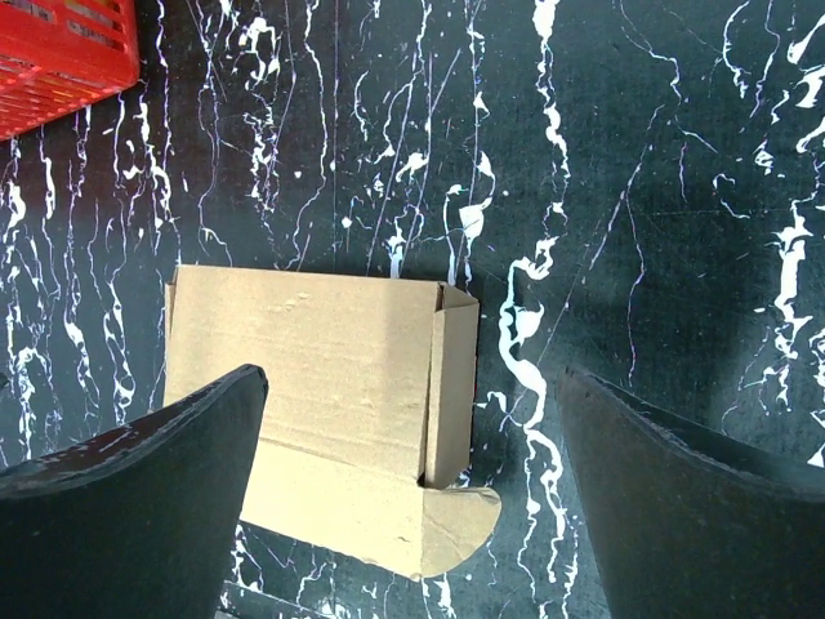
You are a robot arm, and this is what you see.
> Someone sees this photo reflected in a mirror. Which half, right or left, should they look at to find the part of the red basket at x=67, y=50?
right
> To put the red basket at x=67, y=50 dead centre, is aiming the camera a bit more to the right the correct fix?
no
